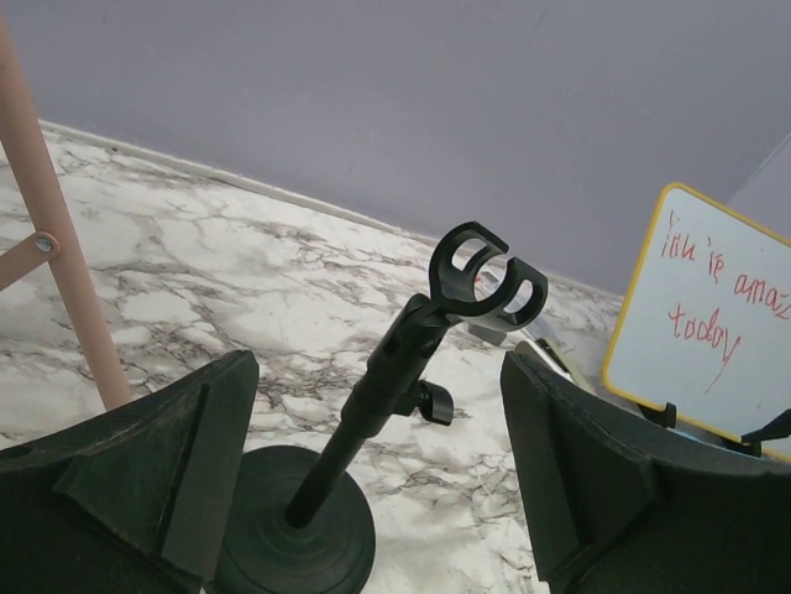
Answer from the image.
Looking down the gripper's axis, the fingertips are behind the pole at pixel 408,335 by 3.7 cm.
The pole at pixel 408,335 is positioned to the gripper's right.
